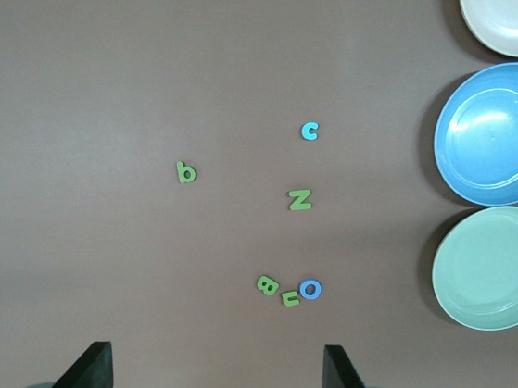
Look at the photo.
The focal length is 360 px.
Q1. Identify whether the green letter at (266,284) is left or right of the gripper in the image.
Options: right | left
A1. right

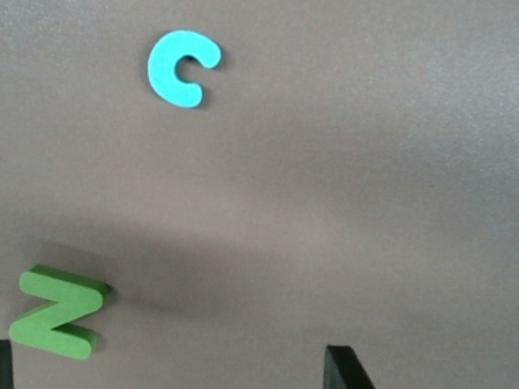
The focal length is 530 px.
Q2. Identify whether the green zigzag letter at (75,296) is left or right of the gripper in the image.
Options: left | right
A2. left

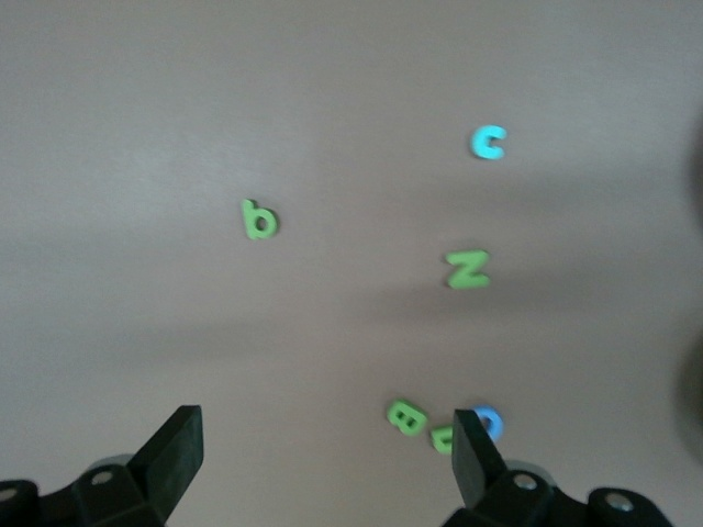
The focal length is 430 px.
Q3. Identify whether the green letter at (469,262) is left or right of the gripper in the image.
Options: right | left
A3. right

